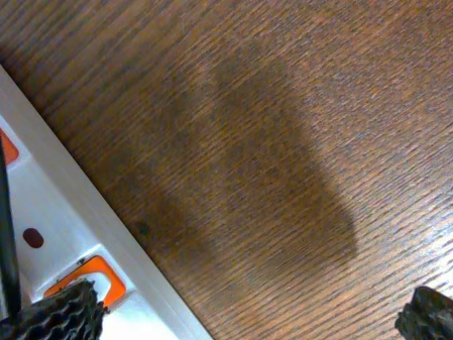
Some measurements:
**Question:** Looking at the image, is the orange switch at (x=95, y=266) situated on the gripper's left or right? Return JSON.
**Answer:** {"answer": "left"}

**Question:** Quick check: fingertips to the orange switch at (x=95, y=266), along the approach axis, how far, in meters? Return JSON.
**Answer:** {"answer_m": 0.013}

